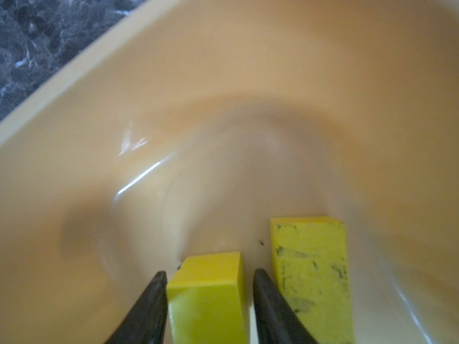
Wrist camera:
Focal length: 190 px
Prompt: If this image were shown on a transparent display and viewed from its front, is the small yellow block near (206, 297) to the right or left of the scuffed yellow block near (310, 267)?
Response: Left

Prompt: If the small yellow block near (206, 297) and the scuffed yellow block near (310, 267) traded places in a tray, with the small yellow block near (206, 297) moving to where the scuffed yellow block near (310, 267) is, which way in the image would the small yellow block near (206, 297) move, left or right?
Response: Right

